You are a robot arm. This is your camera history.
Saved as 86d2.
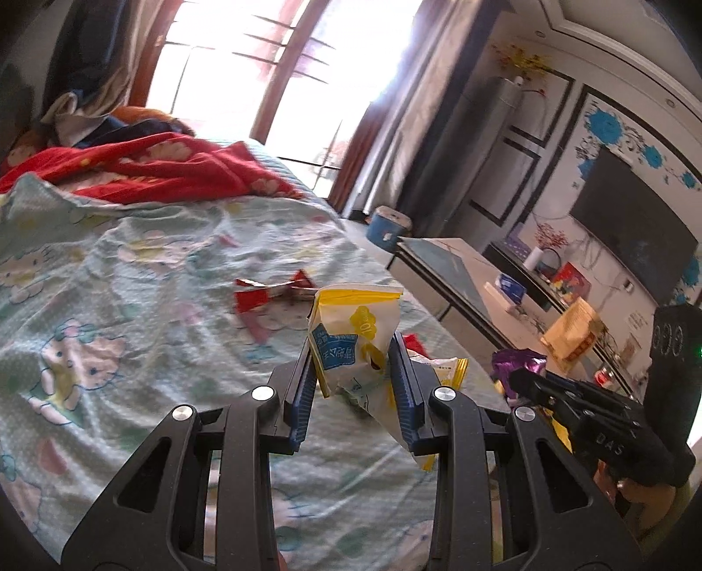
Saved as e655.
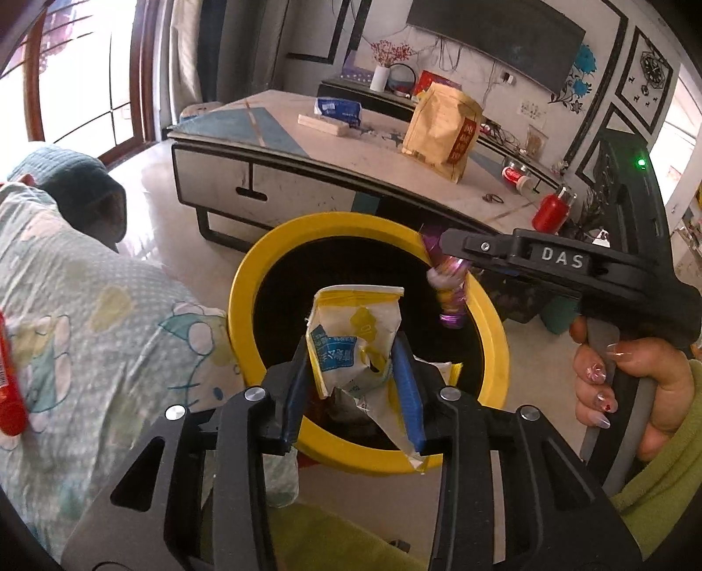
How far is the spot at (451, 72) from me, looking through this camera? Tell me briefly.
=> 147.9 cm, roughly.
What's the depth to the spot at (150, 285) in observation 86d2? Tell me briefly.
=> 23.2 cm, roughly.
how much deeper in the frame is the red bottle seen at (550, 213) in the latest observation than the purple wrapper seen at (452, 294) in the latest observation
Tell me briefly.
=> 43.7 cm behind.
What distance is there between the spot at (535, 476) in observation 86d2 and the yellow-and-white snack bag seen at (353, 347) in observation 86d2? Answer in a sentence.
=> My estimate is 8.0 cm.
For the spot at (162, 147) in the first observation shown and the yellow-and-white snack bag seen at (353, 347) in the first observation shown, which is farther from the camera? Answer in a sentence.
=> That's the spot at (162, 147) in the first observation shown.
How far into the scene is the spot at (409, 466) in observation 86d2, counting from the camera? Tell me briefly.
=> Maybe 19.6 cm.
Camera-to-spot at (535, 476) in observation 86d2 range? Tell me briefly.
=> Close to 4.1 cm.
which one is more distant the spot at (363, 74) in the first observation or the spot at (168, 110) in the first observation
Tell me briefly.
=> The spot at (363, 74) in the first observation, I'd say.
